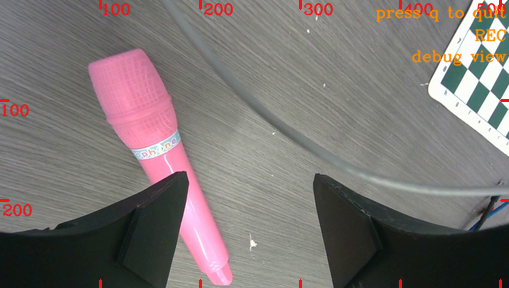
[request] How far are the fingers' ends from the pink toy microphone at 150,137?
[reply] My estimate: 0.074 m.
